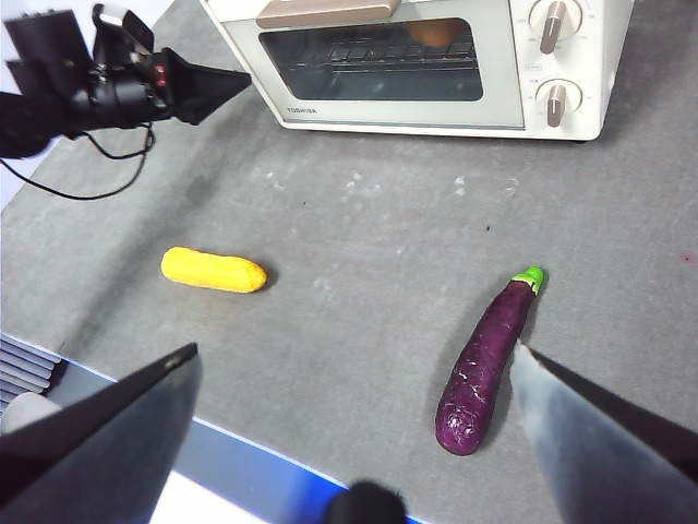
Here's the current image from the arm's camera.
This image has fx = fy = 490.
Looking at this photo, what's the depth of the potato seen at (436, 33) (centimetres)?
41.7 centimeters.
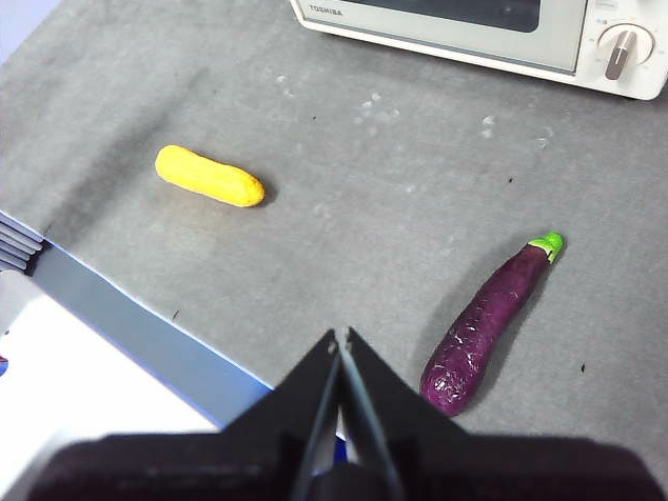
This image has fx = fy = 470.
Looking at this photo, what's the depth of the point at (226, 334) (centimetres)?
43.1 centimeters.
